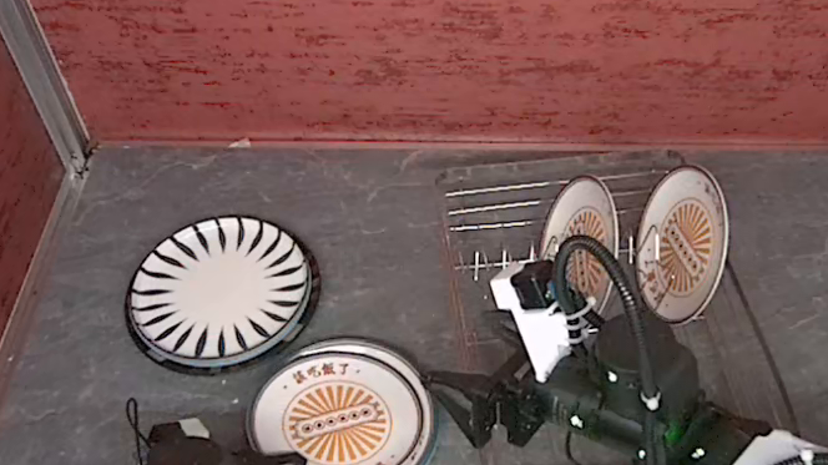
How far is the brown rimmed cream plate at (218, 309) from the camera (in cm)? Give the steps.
Edge pixels: (121, 309), (316, 309)
True size: about 22.3 cm
Size in the image = 316 - 121 = 195 px
Focal length: about 900 px
Depth = focal length * true size / size in the image = 900 * 22.3 / 195 = 102.9 cm
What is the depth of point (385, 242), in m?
1.151
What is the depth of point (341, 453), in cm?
91.7
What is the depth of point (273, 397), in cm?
96.5
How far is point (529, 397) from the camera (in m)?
0.729
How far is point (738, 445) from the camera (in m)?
0.645
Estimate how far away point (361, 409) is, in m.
0.963
